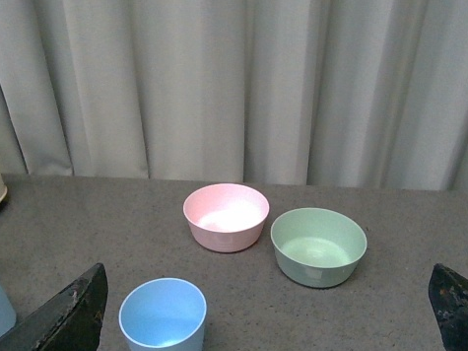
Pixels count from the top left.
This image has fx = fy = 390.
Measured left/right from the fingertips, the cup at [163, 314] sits 7.4 centimetres to the left.
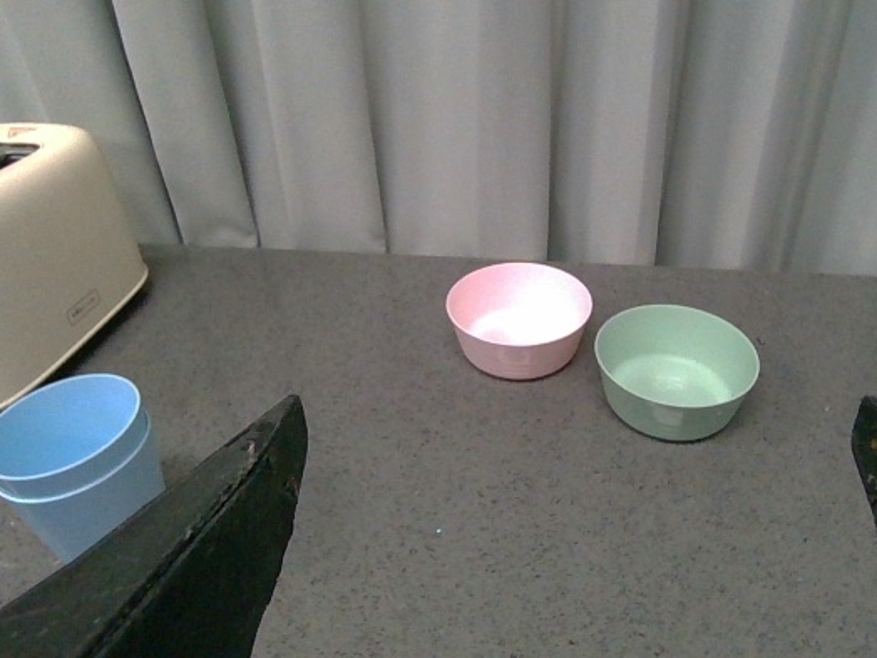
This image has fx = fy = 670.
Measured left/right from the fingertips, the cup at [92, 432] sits 25.9 centimetres to the left.
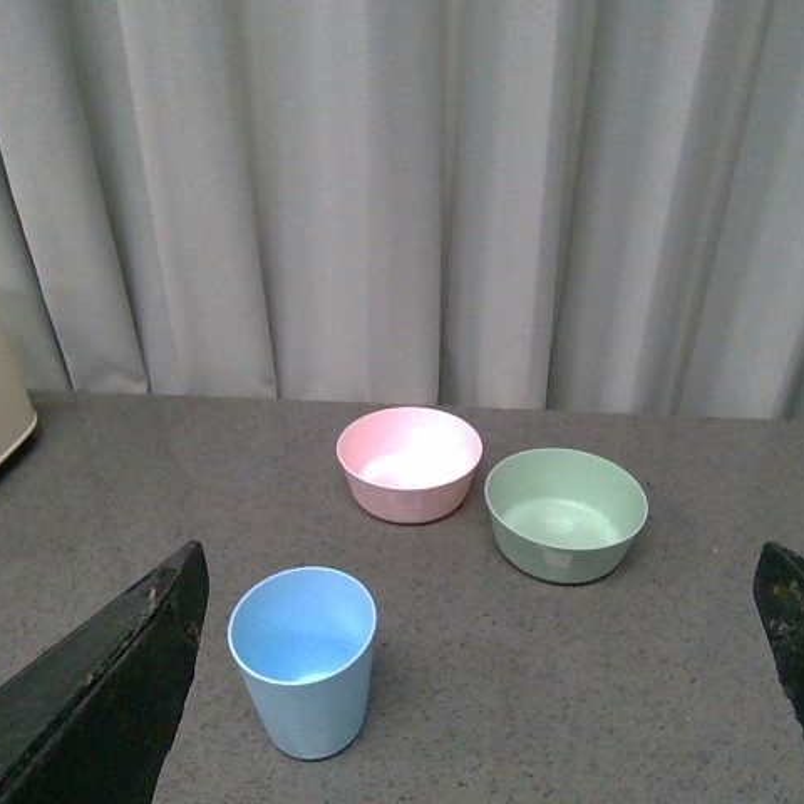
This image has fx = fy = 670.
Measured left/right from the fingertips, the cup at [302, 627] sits 7.4 centimetres to the left.
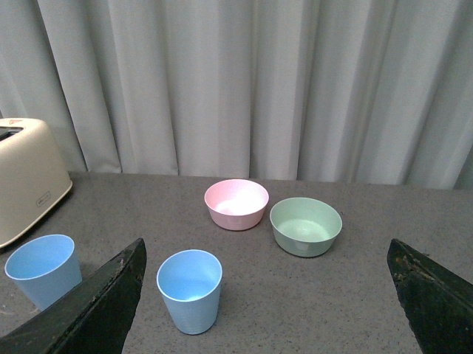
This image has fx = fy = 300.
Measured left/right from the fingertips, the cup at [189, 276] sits 7.2 centimetres to the left.
